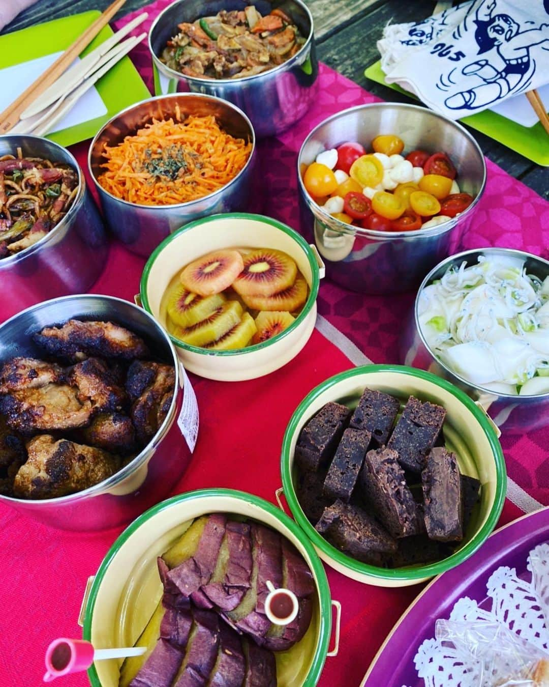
Q1. In the real world, how wide is the cream colored enamel bowl at x=458, y=439 in inches?
A1. 5.3in

Q2. Between the stir-fried vegetable dish at x=233, y=45 and the grilled chicken piece at x=90, y=340, which object is physically bigger?
A2. The stir-fried vegetable dish

Q3. need width of the brownie slice at x=443, y=496
Measure in inches.
A3. 0.9in

Q4. Does the stainless steel food container at x=389, y=248 measure wider than 3in across? (yes/no)
A4. Yes

